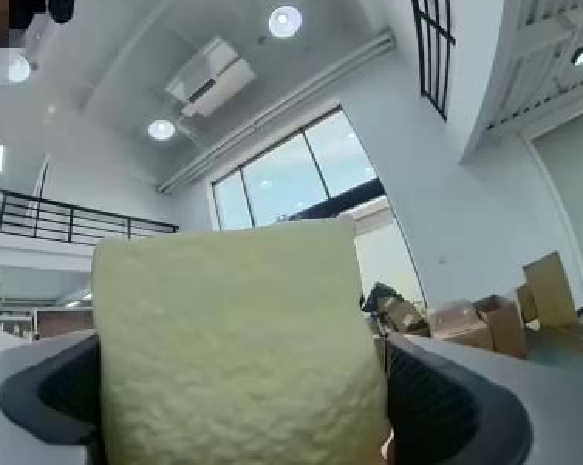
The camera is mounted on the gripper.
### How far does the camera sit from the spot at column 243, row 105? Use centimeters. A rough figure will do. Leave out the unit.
481

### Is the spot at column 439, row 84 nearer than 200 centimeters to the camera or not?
no

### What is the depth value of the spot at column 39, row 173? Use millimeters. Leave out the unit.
2891

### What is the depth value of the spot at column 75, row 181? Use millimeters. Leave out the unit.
3450

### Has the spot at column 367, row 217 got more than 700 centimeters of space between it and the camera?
no

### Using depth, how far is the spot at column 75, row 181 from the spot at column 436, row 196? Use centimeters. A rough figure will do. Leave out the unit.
654

